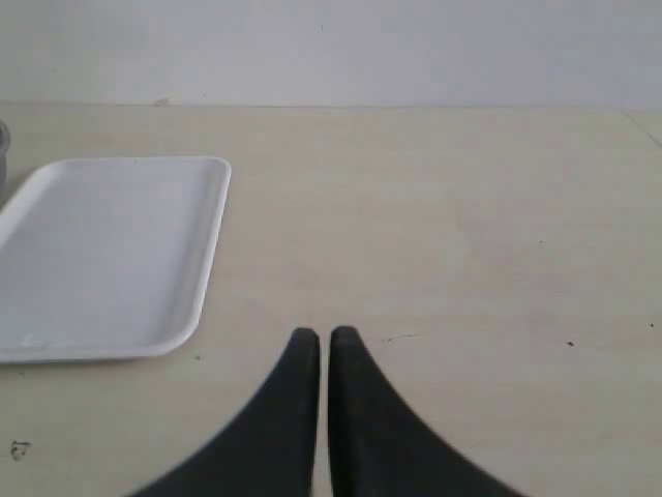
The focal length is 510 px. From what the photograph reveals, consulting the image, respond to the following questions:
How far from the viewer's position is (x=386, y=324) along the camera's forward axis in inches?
13.61

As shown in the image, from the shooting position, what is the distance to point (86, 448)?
0.895ft

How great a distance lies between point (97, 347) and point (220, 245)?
0.405 feet

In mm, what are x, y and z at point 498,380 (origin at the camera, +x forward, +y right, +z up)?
(308, 101, -92)

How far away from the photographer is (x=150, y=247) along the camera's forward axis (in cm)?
41.5

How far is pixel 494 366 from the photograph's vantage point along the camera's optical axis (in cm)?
31.7

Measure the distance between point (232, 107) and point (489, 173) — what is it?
34.0 centimetres

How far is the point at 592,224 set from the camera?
443 millimetres

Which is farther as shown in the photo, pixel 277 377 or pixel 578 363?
pixel 578 363

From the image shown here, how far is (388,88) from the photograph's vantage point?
2.111 ft

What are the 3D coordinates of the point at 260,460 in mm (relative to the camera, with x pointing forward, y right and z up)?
(66, -9, -30)

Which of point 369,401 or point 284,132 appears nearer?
point 369,401

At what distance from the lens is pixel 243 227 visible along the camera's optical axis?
17.35 inches

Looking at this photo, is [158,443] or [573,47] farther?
[573,47]

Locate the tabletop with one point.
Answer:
(467,258)

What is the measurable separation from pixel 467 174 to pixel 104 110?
46.0cm

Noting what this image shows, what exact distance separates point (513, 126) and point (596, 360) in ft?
1.183

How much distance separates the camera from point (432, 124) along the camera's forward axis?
620 mm
